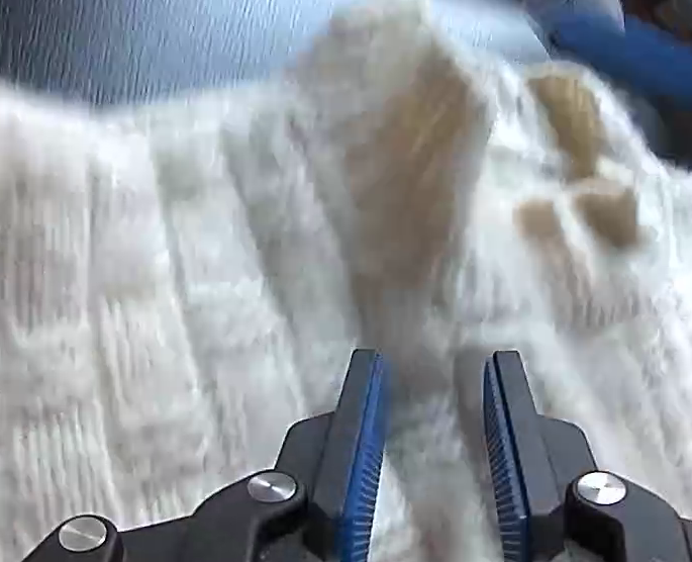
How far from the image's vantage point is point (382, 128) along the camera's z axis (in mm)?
171

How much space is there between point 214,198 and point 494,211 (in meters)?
0.08

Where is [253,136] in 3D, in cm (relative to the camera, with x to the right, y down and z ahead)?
(-2.6, -3.9, 16.6)

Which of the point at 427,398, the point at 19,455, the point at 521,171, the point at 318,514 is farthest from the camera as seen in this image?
the point at 521,171

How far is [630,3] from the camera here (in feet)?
2.14

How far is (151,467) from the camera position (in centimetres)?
12.1

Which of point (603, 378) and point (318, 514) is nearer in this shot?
point (318, 514)

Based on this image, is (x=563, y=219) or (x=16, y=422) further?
(x=563, y=219)

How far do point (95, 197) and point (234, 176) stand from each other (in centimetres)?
3.8

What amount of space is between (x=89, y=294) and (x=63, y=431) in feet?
0.10

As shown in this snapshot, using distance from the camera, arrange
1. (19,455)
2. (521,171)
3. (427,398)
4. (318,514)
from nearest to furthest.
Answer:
(318,514) → (19,455) → (427,398) → (521,171)

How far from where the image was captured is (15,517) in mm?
105

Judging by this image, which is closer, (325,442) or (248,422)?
(325,442)

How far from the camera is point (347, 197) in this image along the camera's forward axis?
166 millimetres

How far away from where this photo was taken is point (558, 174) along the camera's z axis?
0.678 feet

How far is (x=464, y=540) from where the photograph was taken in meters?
0.14

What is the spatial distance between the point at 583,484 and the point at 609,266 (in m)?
0.12

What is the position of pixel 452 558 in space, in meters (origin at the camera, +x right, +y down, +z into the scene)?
(0.023, 0.066, 0.135)

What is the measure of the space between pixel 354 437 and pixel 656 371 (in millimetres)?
129

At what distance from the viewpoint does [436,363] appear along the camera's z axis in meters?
0.15

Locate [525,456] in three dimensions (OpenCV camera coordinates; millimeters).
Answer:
(27, 27, 90)

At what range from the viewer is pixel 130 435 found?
0.403 feet

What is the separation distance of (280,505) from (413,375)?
0.250 ft
